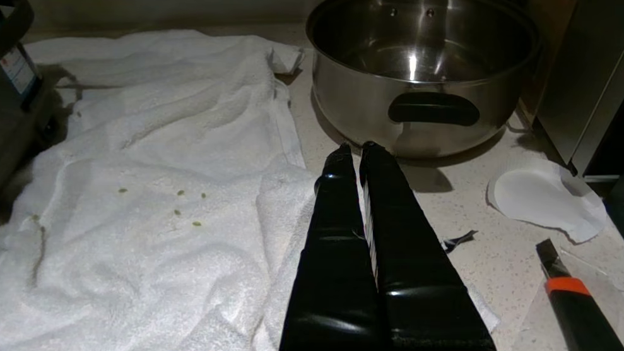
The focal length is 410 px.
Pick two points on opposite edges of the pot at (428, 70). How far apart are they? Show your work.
Actual span ≈ 21.6 cm
Endpoints: (313, 70), (523, 70)
Span in pixels = 523 − 313 = 210 px
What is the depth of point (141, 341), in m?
0.315
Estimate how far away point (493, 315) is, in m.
0.335
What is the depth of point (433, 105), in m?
0.335
